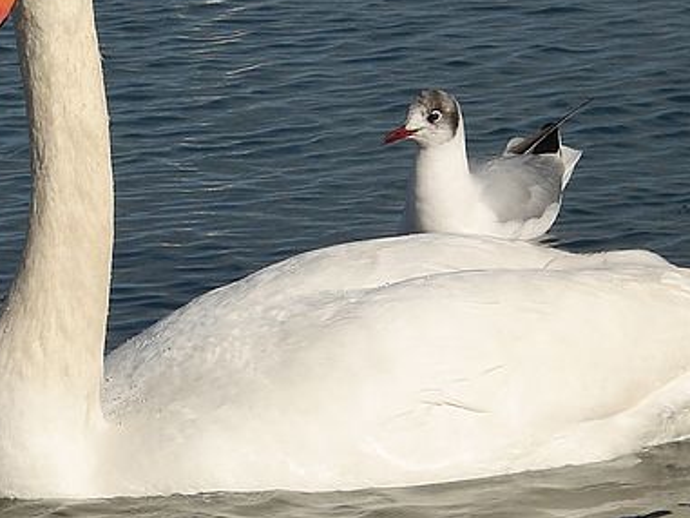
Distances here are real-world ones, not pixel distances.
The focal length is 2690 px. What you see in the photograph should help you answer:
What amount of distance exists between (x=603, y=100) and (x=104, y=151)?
627cm

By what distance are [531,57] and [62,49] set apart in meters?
7.30

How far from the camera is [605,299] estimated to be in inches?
421

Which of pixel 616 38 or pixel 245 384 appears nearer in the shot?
pixel 245 384

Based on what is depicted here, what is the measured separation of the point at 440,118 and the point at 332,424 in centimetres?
412

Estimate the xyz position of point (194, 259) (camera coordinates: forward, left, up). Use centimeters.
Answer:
(1359, 76, 0)

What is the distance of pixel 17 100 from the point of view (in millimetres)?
16466

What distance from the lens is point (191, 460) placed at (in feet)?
33.4

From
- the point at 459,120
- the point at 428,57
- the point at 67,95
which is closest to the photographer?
the point at 67,95

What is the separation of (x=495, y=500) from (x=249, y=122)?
5.96m

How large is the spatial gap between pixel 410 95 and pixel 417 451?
244 inches

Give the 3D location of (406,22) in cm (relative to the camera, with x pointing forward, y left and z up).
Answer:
(1772, -41, 156)

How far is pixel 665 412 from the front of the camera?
425 inches

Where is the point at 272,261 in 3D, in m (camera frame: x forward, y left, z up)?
(13.54, 0.36, -0.01)

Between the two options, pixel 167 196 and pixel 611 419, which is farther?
pixel 167 196

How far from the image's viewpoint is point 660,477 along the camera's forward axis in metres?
10.7

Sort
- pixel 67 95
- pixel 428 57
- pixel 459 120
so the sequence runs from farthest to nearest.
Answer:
1. pixel 428 57
2. pixel 459 120
3. pixel 67 95

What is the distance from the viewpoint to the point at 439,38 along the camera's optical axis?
56.9 ft

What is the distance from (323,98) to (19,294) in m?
6.08

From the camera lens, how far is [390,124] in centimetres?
1585

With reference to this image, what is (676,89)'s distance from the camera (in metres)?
16.1

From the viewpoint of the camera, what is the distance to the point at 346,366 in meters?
10.2

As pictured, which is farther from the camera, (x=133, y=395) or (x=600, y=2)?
(x=600, y=2)
